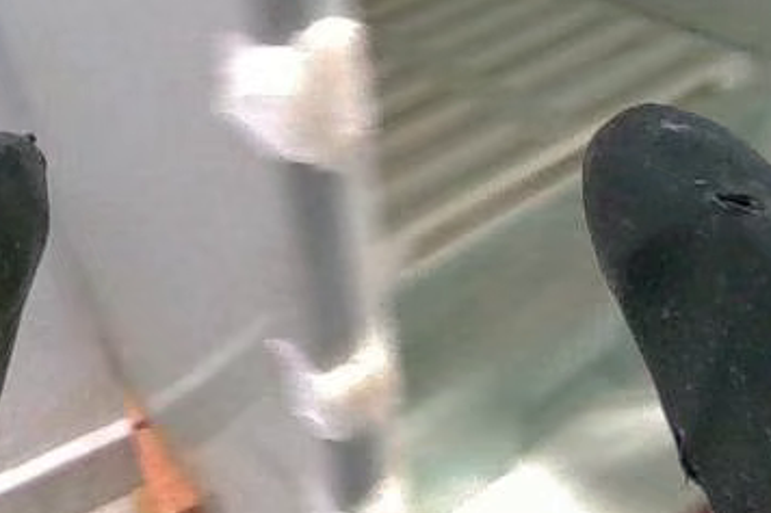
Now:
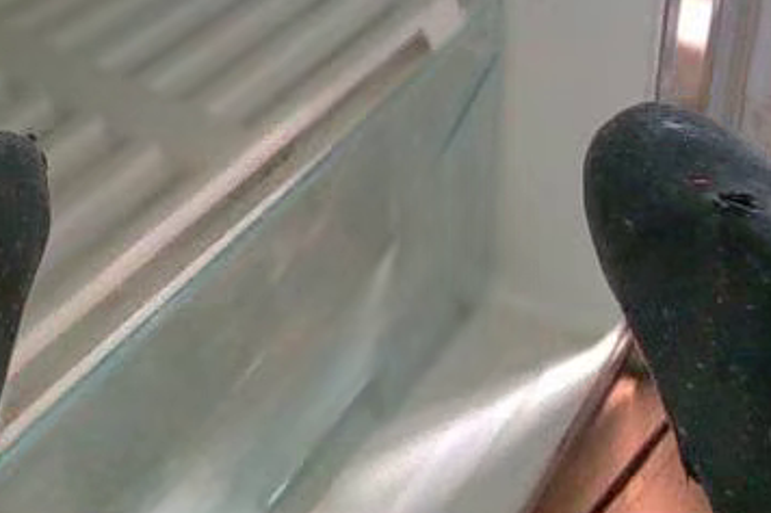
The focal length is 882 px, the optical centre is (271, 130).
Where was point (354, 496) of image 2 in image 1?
[586, 431]
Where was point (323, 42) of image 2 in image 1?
[636, 74]
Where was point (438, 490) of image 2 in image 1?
[657, 444]
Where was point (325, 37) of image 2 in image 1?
[638, 71]
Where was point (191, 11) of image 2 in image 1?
[533, 37]
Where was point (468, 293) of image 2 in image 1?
hidden
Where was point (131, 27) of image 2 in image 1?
[486, 41]
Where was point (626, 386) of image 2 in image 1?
out of view
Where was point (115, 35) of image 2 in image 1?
[475, 45]
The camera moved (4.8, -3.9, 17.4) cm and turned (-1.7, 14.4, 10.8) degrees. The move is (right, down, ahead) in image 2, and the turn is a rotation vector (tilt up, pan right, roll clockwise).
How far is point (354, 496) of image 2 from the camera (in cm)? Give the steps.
Match in image 1: (586, 431)
Lens distortion: small
Corrected for the turn = (586, 431) rotated by (1.7, -14.4, -10.8) degrees = (396, 345)
Disparity in y = 345 - 496 = -151 px
Pixels from centre = 345 - 130 = 215 px
Depth = (focal length * move down - pixels from centre * move ahead) / disparity = (882 * (-3.9) - 215 * 17.4) / (-151) = (-3439.8 - 3741) / (-151) = -7180.8 / (-151) = 47.6 cm
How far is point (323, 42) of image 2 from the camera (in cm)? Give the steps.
Match in image 1: (636, 74)
Lens distortion: small
Corrected for the turn = (636, 74) rotated by (1.7, -14.4, -10.8) degrees = (380, 9)
Disparity in x = 380 - 323 = 57 px
Pixels from centre = 380 - 271 = 109 px
Depth = (focal length * move right - pixels from centre * move ahead) / disparity = (882 * 4.8 - 109 * 17.4) / 57 = (4233.6 - 1896.6) / 57 = 2337 / 57 = 41.0 cm
